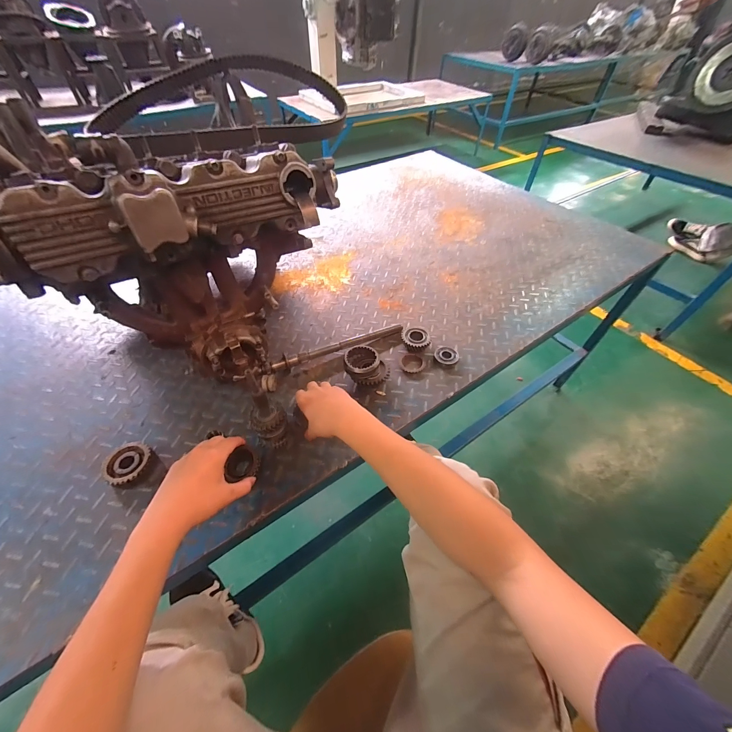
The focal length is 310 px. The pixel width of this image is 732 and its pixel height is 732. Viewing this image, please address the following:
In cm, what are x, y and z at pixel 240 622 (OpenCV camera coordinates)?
(-26.2, 53.5, 64.3)

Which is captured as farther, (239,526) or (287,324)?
(287,324)

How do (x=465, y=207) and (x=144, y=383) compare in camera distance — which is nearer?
(x=144, y=383)

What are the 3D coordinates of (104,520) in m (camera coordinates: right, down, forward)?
(-0.382, 0.226, 0.451)

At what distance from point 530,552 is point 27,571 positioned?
0.631 metres

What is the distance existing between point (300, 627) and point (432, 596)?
2.338ft

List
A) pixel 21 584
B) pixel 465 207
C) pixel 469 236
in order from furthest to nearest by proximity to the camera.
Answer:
pixel 465 207 → pixel 469 236 → pixel 21 584

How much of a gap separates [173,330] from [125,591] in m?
0.404

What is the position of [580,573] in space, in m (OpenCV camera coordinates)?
(0.648, 0.629, 0.933)

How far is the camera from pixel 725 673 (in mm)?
726

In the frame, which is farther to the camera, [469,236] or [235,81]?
[469,236]

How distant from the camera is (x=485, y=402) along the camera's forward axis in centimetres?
144.7

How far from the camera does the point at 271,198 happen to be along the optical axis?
454 mm

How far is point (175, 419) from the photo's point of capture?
56.2 centimetres

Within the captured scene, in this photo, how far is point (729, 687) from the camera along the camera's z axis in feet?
2.350

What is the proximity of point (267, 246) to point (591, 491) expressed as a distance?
1298 mm

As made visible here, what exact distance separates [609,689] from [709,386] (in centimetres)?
169.2

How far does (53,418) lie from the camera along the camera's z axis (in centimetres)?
56.4

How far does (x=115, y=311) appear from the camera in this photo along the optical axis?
0.503 meters

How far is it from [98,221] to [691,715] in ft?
2.242

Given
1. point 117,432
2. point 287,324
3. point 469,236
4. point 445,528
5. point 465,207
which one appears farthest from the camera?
point 465,207

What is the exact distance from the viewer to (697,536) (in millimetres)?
1005

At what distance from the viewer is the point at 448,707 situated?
0.362 meters
